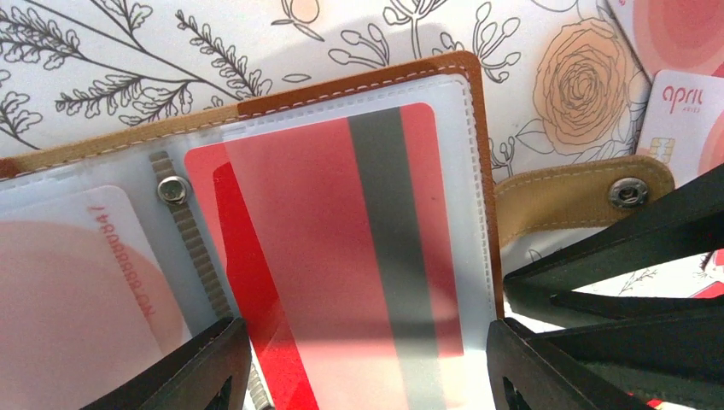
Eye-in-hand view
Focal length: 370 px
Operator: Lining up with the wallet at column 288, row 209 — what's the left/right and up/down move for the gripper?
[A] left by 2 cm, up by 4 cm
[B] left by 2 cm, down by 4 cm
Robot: [A] left by 2 cm, up by 4 cm
